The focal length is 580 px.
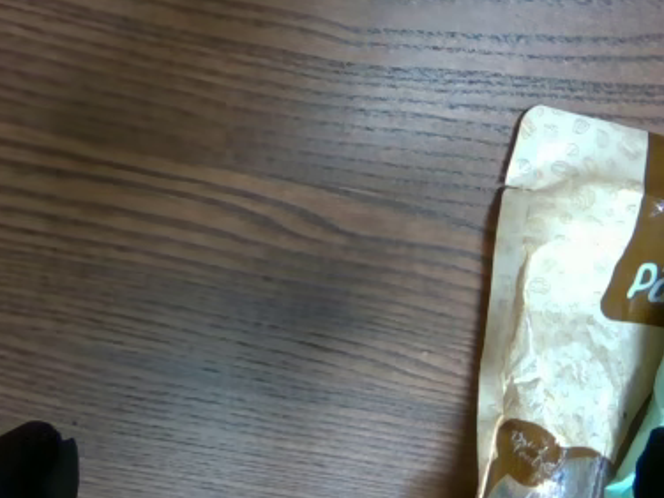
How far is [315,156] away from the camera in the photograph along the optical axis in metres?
0.19

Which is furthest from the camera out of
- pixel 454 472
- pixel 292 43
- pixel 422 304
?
pixel 454 472

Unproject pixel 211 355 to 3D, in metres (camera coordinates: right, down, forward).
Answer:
(-0.044, 0.038, 0.207)

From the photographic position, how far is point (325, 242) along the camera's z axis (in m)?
0.20

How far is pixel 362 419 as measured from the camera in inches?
8.51

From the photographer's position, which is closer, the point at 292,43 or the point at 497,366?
the point at 292,43

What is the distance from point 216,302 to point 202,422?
0.160ft

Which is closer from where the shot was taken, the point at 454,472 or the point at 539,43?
the point at 539,43

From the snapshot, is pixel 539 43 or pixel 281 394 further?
pixel 281 394

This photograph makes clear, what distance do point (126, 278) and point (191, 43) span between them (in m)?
0.08

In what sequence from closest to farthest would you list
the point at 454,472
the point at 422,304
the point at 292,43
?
the point at 292,43 < the point at 422,304 < the point at 454,472

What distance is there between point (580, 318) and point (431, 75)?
0.09 m

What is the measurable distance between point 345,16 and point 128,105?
0.241 feet

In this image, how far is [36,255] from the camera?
0.638 ft

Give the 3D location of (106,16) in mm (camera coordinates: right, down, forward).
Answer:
(-68, -70, 175)

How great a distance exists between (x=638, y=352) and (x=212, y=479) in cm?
16.3

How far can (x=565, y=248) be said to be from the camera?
0.19 meters

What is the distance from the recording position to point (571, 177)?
18.8cm

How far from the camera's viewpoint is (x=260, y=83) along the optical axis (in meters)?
0.18

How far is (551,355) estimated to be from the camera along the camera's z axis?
0.618ft

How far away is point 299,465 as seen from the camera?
0.726 feet

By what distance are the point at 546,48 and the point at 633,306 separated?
90 millimetres

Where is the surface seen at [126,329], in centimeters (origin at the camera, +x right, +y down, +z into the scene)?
(-7.3, 2.8, 20.3)
